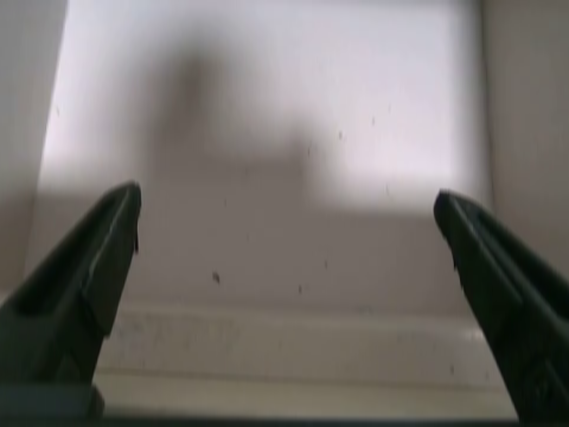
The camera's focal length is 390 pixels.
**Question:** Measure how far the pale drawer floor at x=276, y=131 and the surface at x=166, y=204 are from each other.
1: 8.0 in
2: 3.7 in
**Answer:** 2

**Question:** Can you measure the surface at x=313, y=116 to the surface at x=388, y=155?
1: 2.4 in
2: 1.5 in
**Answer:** 1

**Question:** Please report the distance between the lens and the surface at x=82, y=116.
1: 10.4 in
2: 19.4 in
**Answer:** 1

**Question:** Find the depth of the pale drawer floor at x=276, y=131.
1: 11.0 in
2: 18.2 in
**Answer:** 1

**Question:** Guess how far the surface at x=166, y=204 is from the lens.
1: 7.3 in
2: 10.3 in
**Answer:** 2

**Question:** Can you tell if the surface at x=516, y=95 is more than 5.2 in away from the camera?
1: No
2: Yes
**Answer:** 2

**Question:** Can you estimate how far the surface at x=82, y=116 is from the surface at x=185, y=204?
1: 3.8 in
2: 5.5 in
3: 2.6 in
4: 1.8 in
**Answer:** 1

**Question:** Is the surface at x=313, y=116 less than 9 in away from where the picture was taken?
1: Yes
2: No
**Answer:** 2

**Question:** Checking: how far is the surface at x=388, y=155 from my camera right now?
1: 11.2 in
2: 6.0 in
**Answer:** 1

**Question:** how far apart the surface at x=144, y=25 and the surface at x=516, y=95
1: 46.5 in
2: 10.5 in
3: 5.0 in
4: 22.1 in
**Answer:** 2

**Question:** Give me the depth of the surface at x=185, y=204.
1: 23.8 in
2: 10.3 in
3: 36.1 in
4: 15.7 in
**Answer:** 2

